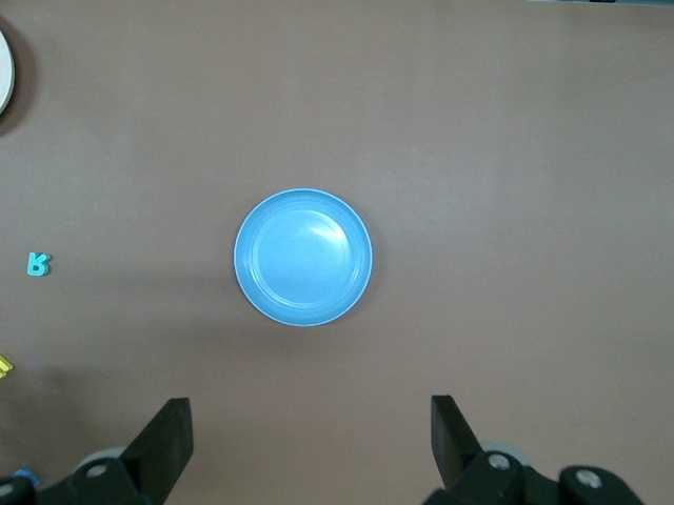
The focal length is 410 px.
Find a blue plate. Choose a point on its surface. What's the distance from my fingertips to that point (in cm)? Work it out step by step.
Where the fingertips would meet: at (312, 402), depth: about 16.4 cm
Blue plate: at (304, 257), depth: about 59.9 cm
Forward = object depth - fingertip depth = 59.9 - 16.4 = 43.5 cm
Right of the fingertips: about -4.0 cm
Down from the fingertips: about -5.5 cm
Total distance = sqrt(forward^2 + right^2 + down^2) = sqrt(43.5^2 + (-4.0)^2 + (-5.5)^2) = 44.0 cm
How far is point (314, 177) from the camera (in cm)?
59.9
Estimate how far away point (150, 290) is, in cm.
61.0
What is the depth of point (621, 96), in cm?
58.5
